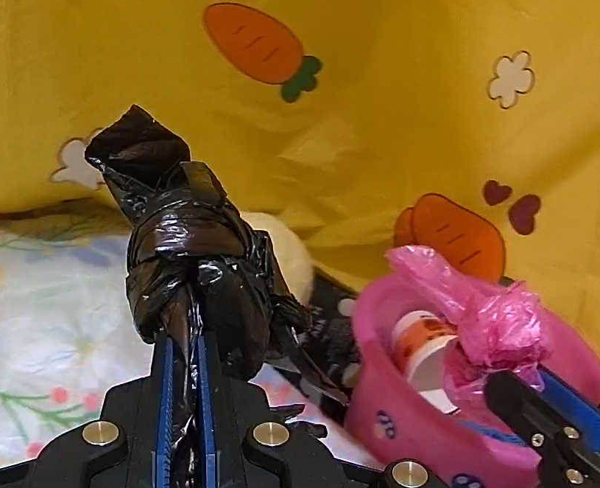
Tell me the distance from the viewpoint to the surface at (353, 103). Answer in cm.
58.6 cm.

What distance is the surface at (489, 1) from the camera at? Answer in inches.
17.7 in.

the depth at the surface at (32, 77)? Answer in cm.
27.7 cm.

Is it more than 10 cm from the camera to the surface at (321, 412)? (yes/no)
Yes.

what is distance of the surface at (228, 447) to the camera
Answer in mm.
75 mm.

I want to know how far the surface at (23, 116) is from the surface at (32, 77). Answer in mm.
35 mm.

